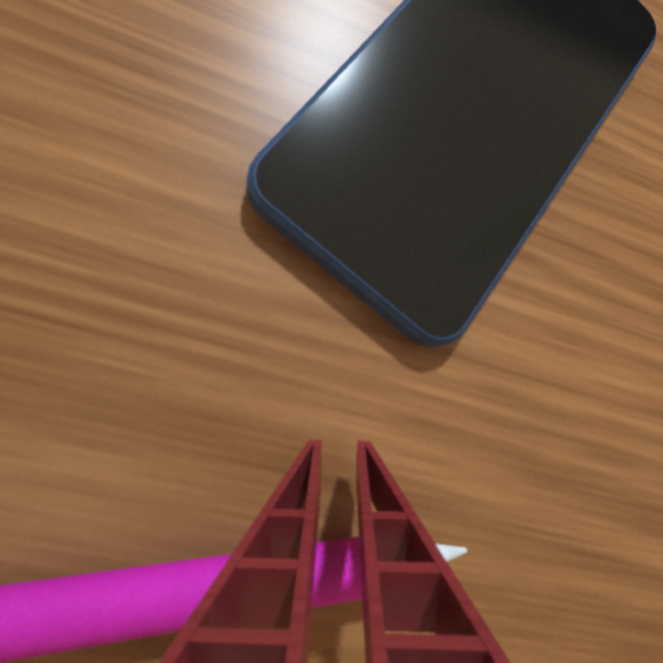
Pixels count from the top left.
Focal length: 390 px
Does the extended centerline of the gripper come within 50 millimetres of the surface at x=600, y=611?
no
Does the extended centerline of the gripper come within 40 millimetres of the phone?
no
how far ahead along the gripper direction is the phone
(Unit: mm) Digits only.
37
